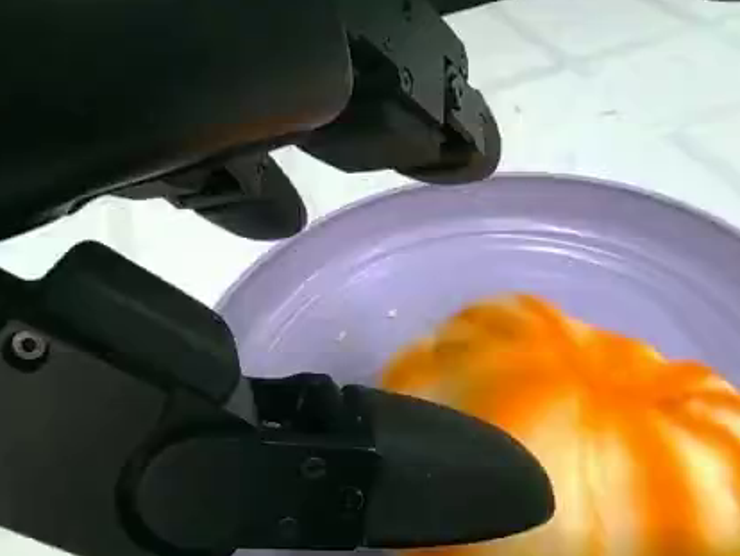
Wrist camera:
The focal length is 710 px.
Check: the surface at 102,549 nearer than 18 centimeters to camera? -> Yes
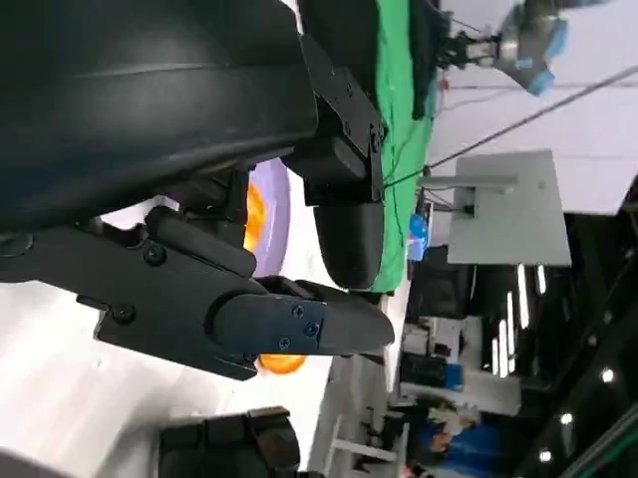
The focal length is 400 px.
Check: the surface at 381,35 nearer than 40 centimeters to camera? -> No
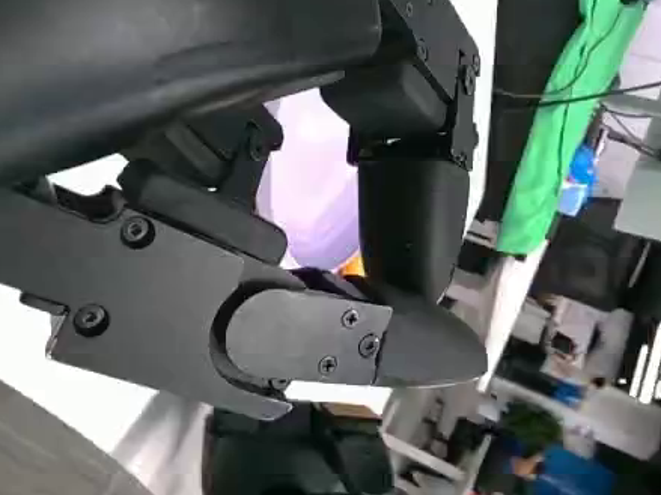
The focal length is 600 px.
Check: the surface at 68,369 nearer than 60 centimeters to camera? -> Yes
